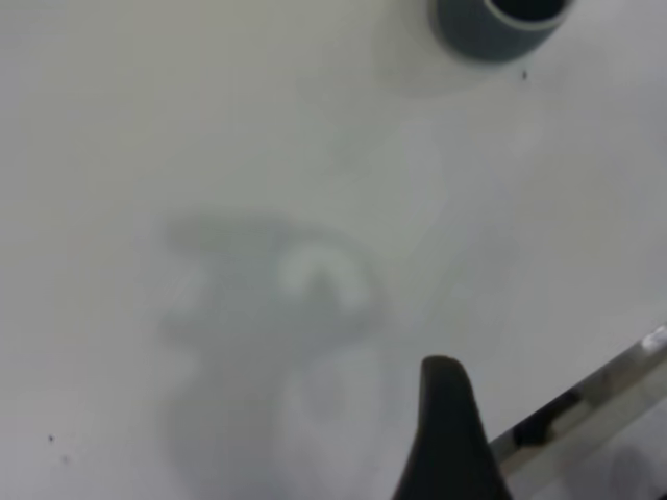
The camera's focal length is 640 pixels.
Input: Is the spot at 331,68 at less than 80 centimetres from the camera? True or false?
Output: True.
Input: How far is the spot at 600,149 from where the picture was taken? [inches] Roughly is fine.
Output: 22
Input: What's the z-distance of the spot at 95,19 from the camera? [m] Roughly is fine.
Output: 0.50
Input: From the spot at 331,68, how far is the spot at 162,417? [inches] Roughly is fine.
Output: 12
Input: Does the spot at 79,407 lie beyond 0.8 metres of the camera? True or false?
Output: False.
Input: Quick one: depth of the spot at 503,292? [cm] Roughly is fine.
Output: 55
